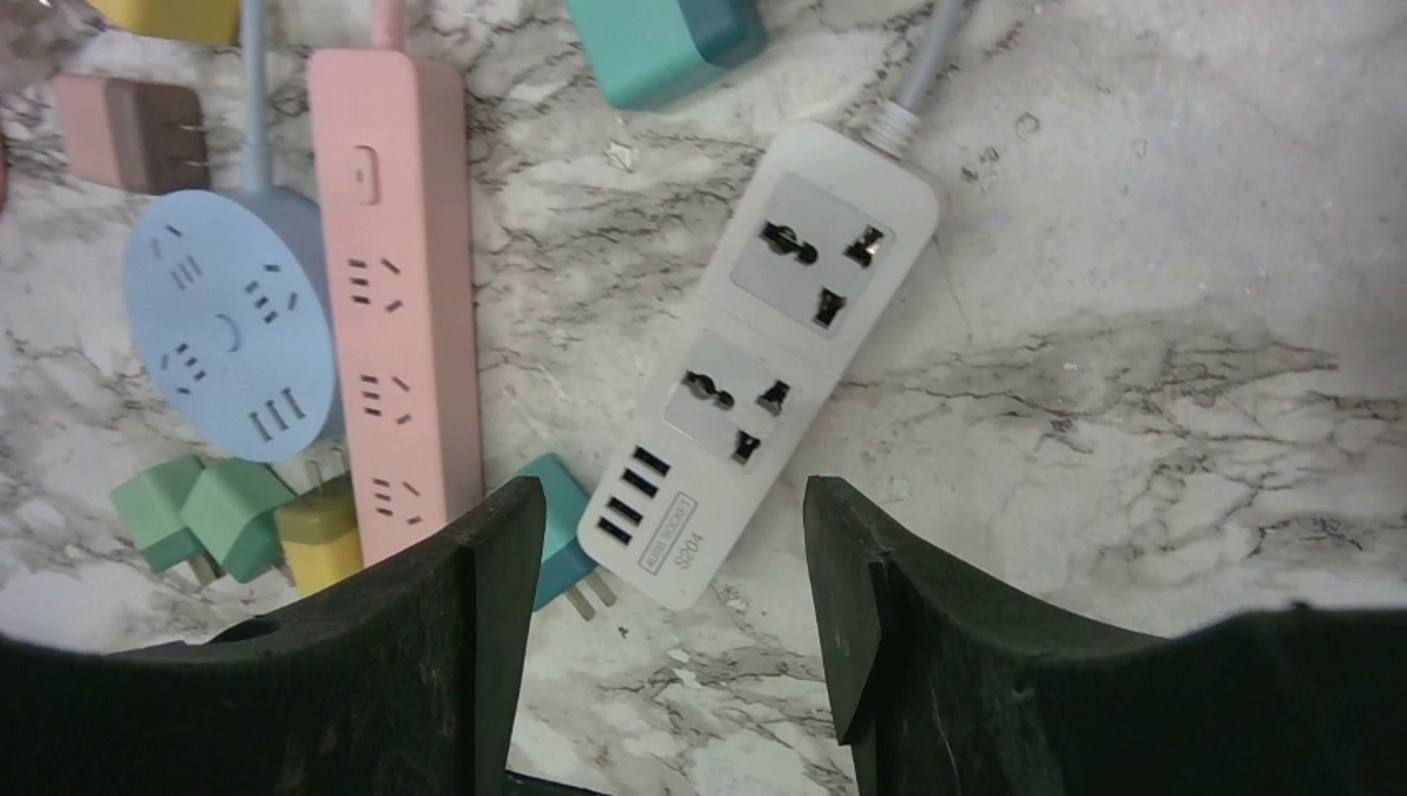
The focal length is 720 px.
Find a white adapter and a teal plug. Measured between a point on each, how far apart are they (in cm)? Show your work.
White adapter: at (833, 224), depth ≈ 18.9 cm
Teal plug: at (569, 567), depth ≈ 26.0 cm
Gap in the image plane ≈ 13.5 cm
Depth gap = 26.0 - 18.9 = 7.1 cm
Straight-line distance = √(gap in the image plane² + depth gap²) = √(13.5² + 7.1²) = 15.3 cm
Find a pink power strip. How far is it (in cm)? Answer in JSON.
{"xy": [389, 95], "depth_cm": 22.3}
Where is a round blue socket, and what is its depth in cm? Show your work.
Location: (226, 274)
Edge pixels: (215, 192), (244, 458)
Span in pixels = √((244 - 215)² + (458 - 192)²) = 268 px
Real span ≈ 10.7 cm
Distance from the camera = focal length · real span / span in pixels = 720 · 10.7 / 268 = 28.7 cm
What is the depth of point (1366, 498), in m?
0.19
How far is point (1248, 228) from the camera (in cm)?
18.4
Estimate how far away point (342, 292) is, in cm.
25.3
